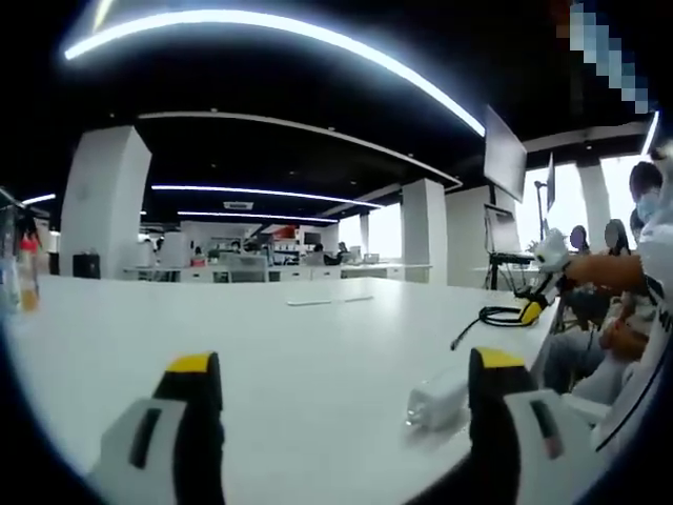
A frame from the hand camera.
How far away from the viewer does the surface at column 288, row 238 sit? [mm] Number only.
6269
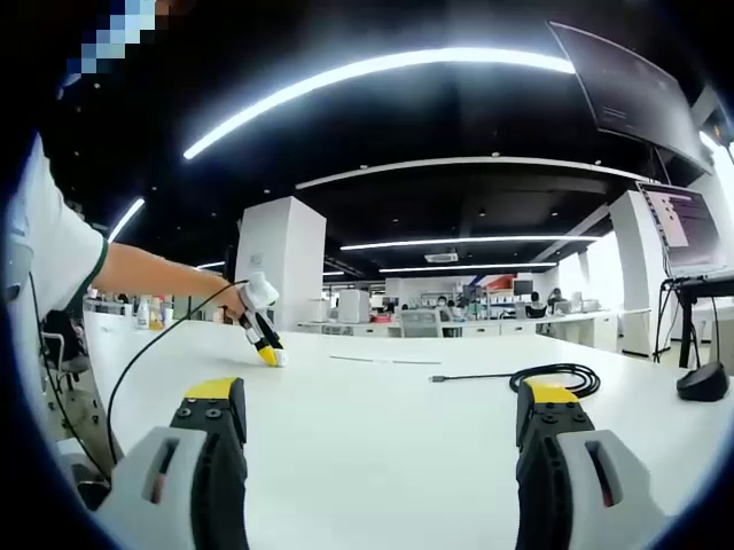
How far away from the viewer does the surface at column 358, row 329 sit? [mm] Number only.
2620
